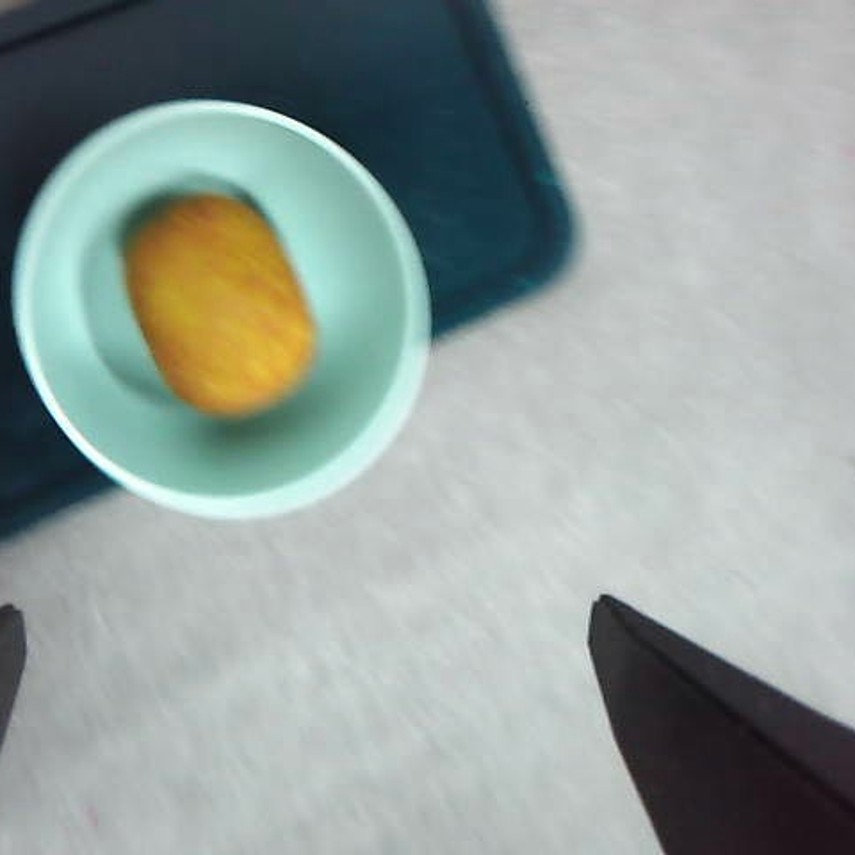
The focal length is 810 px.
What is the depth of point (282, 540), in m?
0.31
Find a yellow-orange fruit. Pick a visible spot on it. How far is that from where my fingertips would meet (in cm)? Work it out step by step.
Where the fingertips would meet: at (317, 622), depth ≈ 12.3 cm
Yellow-orange fruit: at (221, 303), depth ≈ 25.6 cm
Ahead = object depth - fingertip depth = 25.6 - 12.3 = 13.3 cm
Right of the fingertips ≈ -2.9 cm
Down from the fingertips ≈ -6.9 cm
Straight-line distance = √(ahead² + right² + down²) = √(13.3² + (-2.9)² + (-6.9)²) = 15.3 cm
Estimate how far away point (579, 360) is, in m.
0.33
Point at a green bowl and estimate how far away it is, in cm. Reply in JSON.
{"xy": [351, 437], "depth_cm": 26.2}
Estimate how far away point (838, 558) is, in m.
0.36
